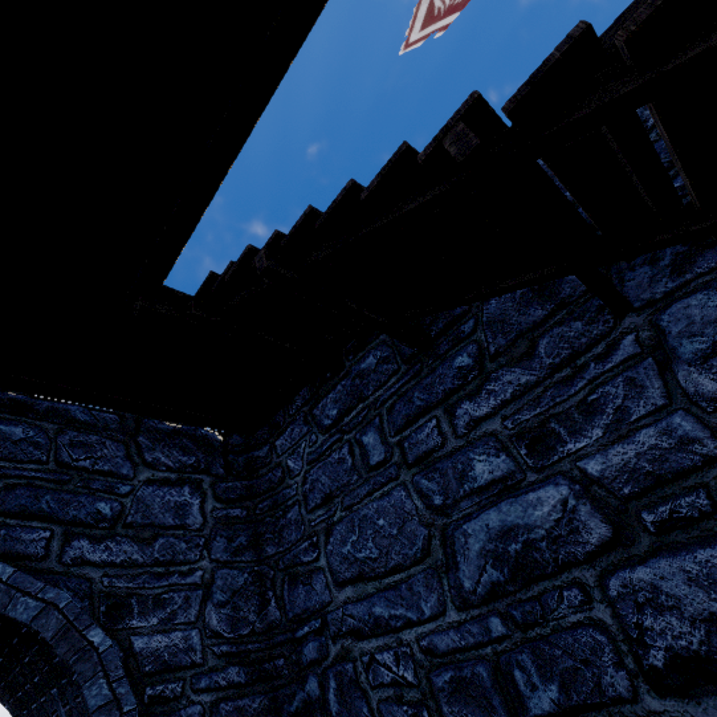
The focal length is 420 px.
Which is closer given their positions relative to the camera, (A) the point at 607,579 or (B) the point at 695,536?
(B) the point at 695,536

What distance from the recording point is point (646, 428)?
2474 millimetres

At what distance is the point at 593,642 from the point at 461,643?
2.81 feet

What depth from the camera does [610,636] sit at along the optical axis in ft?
7.51

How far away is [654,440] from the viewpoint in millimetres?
2429

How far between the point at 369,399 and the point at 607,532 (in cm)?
225

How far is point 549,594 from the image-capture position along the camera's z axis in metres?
2.56

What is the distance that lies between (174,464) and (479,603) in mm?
3500

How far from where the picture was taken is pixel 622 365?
266 cm

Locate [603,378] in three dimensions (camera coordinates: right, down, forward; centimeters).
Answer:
(151, 13, 271)

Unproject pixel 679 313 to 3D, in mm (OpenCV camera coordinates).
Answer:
(1816, -246, 2537)

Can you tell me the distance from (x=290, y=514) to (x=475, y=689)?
2.44 meters

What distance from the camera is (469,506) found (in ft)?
10.1

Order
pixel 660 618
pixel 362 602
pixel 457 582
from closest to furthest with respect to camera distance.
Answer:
pixel 660 618, pixel 457 582, pixel 362 602

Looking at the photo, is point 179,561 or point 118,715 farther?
point 179,561

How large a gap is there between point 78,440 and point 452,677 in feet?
13.0

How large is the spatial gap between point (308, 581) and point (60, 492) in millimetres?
2491

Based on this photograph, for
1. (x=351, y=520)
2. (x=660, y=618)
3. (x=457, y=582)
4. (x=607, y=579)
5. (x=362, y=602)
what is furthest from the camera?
(x=351, y=520)

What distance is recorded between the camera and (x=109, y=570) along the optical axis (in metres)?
3.62

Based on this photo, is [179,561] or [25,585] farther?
[179,561]

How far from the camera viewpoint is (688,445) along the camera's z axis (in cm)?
232

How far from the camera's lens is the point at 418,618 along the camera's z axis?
3115mm

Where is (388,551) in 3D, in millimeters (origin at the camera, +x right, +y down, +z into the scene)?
(247, 1623, 3480)
